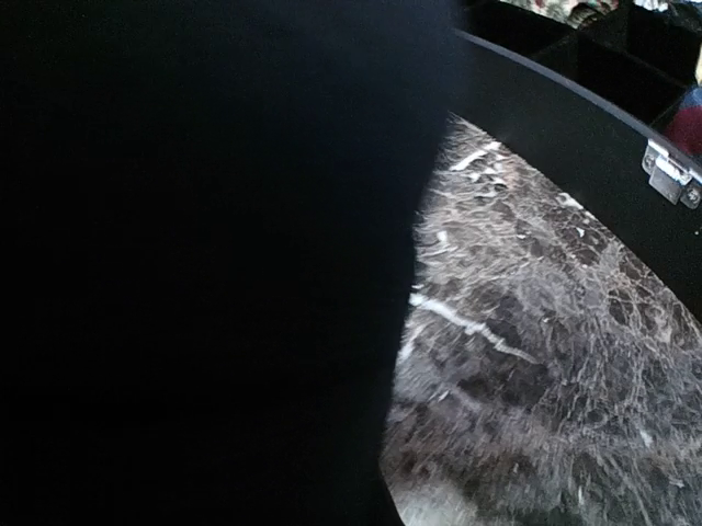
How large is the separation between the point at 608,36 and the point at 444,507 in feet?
1.01

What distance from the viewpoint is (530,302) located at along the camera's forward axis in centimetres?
17.5

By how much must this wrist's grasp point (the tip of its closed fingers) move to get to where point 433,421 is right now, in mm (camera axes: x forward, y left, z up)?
(73, -44, -24)

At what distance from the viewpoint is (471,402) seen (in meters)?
0.16

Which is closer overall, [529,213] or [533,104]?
[533,104]

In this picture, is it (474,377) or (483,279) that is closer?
(474,377)

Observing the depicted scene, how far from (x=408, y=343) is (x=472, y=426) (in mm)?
55

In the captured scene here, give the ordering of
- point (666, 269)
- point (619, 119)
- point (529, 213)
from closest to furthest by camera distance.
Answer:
point (619, 119) < point (666, 269) < point (529, 213)

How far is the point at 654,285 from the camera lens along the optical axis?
14.9 centimetres

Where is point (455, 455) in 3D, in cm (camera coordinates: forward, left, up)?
(15.5, -5.4, -9.0)

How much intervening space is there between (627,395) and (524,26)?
0.807ft

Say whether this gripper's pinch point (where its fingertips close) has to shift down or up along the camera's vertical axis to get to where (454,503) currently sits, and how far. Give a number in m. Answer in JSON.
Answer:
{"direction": "down", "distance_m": 0.058}

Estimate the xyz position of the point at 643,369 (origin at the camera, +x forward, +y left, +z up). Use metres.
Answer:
(0.135, -0.145, -0.051)

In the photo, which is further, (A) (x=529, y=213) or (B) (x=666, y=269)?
(A) (x=529, y=213)

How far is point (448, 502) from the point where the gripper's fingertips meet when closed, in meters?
0.09

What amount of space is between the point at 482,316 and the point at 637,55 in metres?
0.24

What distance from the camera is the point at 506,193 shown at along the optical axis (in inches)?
8.26

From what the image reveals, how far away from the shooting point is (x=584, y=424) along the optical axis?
0.14 meters

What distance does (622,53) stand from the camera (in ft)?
0.51

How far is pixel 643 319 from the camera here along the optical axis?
0.475 feet

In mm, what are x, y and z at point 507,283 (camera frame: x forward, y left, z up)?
(185, -88, -10)

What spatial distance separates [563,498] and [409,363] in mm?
103

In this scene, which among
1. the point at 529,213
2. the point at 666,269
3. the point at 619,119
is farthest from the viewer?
the point at 529,213

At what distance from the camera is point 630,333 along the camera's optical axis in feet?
0.48

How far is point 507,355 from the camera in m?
0.17
